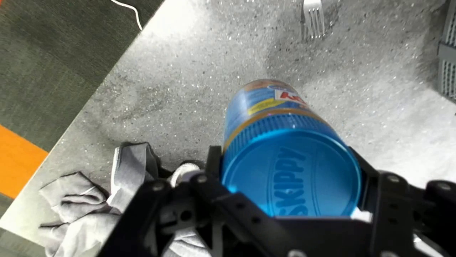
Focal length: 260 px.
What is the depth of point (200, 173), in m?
0.122
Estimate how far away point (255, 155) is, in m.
0.132
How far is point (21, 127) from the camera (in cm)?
147.8
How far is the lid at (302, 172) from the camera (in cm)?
12.8
